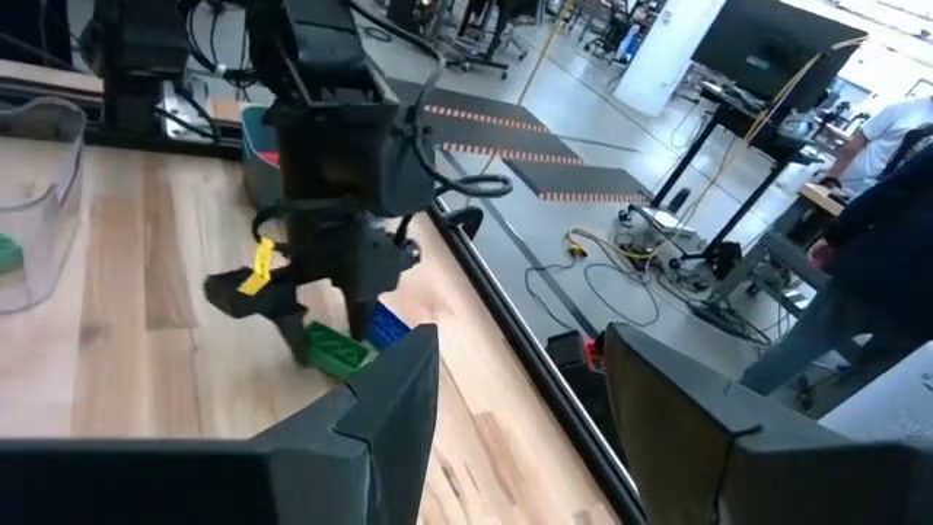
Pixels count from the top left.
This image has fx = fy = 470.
Relative to the gripper in the camera image, which side does the green block at (338, 355) leave unoccupied, right or left?
right

From the camera's perspective, if the gripper moves sideways to knock the green block at (338, 355) aside, is the gripper side farthest from the green block at (338, 355) its right or left?
right

